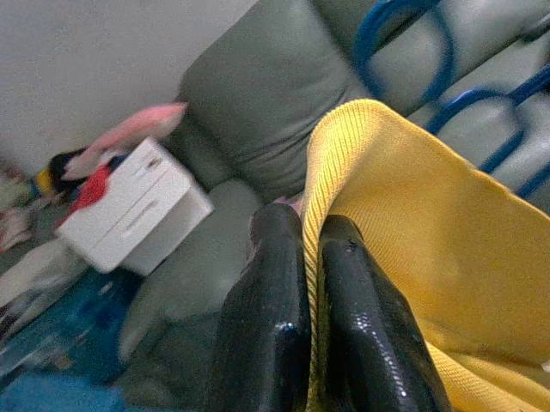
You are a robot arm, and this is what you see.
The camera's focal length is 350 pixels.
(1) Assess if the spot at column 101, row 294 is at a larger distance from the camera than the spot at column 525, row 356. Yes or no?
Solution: Yes
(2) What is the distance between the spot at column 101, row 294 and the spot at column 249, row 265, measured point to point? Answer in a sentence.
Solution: Between the spot at column 101, row 294 and the spot at column 249, row 265, the distance is 43.1 inches.
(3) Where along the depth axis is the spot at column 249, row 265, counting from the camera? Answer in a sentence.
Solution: The spot at column 249, row 265 sits 2.8 inches from the camera.
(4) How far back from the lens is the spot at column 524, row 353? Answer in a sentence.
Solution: The camera is separated from the spot at column 524, row 353 by 5.1 inches.
